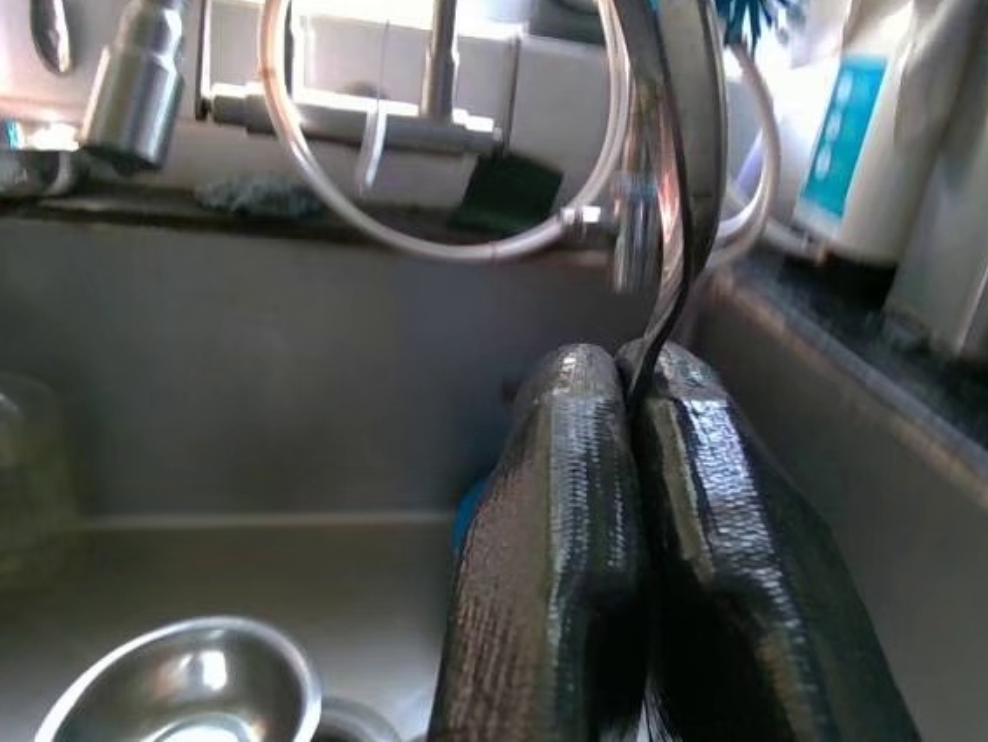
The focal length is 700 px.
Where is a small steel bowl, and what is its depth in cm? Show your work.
Location: (175, 690)
Endpoints: (77, 679), (316, 679)
Size in the image = 316 − 77 = 239 px
True size ≈ 11.8 cm
Depth = focal length × true size ÷ size in the image = 700 × 11.8 ÷ 239 = 34.6 cm
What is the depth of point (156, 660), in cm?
37.4
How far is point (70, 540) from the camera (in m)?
0.458
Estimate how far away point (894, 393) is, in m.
0.337
